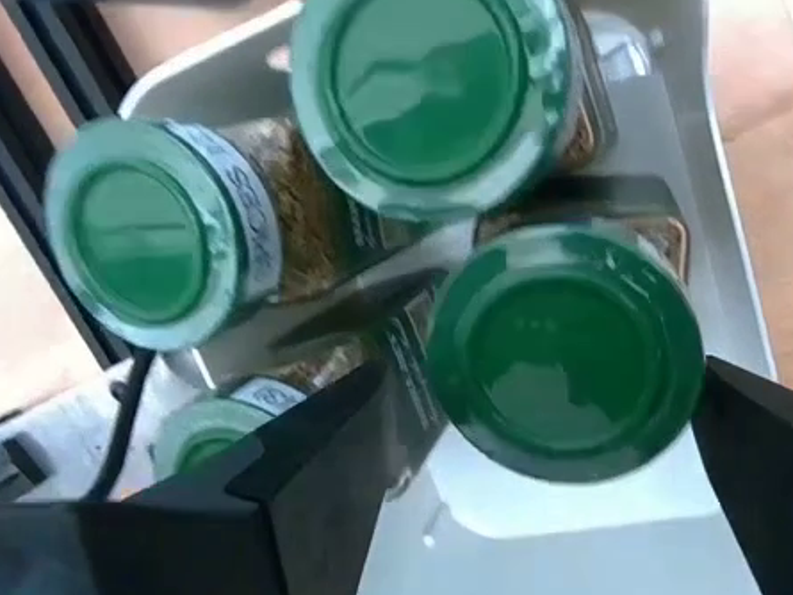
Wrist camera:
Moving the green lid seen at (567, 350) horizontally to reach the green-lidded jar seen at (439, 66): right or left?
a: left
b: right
a
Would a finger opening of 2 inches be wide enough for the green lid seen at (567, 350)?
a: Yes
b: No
a
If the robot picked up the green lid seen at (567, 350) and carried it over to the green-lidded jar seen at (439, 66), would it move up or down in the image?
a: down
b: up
b
